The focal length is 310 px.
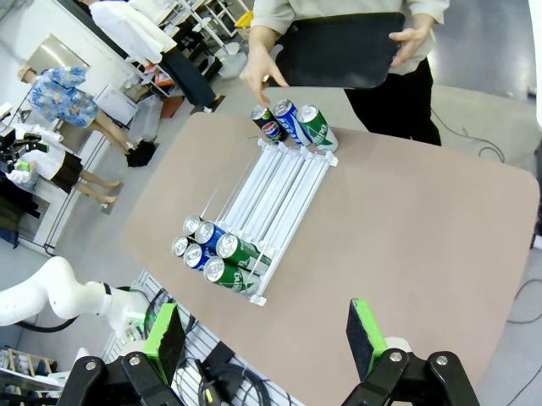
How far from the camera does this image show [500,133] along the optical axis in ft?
4.361

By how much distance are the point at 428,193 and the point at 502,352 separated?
3.281 ft

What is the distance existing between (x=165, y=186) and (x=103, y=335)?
2013 millimetres

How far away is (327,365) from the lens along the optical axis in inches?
20.68

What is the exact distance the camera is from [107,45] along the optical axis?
3242mm

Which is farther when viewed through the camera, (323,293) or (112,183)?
(112,183)

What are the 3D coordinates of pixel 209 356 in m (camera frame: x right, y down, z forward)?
(-0.180, 0.427, 0.821)

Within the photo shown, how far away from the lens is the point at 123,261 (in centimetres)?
247.6

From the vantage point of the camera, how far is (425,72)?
33.04 inches

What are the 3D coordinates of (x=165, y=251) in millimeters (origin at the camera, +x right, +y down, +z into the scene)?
(-325, 126, 905)

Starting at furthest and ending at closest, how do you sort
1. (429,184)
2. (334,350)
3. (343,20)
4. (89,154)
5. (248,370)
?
(89,154) > (248,370) > (343,20) > (429,184) > (334,350)

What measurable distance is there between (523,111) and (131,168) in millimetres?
3473

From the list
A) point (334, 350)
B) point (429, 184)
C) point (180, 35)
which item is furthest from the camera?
point (180, 35)

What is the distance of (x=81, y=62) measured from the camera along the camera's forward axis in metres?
3.040

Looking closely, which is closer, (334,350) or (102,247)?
(334,350)

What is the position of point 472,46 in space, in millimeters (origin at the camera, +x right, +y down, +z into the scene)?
(1410, -1146, 1607)

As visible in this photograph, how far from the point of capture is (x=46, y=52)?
2640 millimetres

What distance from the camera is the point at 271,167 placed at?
0.805m

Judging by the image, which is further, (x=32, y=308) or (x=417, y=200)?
(x=32, y=308)

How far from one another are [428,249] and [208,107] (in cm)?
258.6

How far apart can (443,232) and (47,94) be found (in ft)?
9.579

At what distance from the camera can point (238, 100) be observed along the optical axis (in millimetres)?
2593

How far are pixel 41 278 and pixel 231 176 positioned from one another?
673 mm
